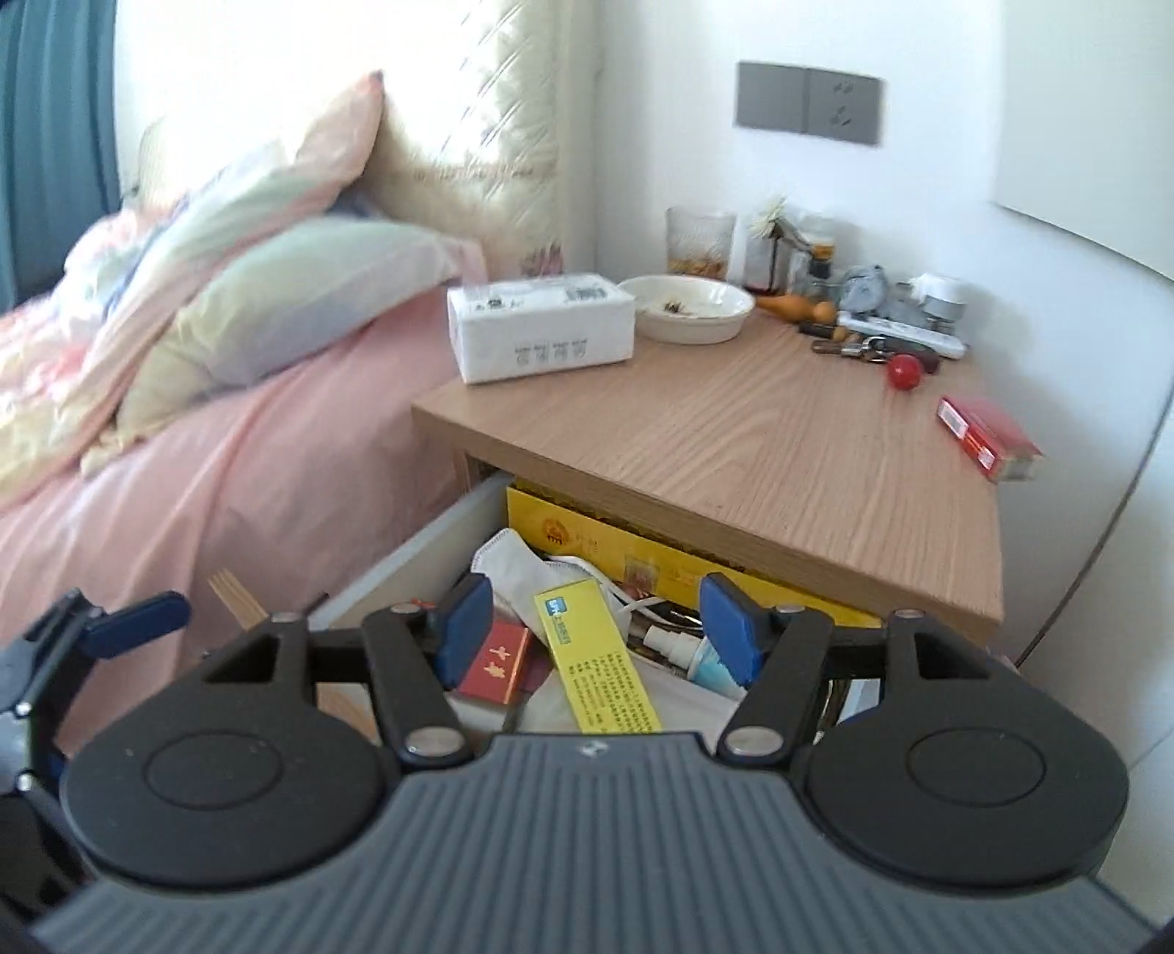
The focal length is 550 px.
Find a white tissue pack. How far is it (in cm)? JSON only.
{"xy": [507, 329], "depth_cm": 37.9}
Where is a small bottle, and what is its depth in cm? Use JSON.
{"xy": [690, 654], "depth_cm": 33.2}
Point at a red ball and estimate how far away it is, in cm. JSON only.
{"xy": [902, 365], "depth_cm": 39.9}
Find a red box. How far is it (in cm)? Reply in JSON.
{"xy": [988, 432], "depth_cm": 31.3}
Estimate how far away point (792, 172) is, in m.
0.55
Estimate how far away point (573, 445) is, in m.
0.34
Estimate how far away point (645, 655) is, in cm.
35.0
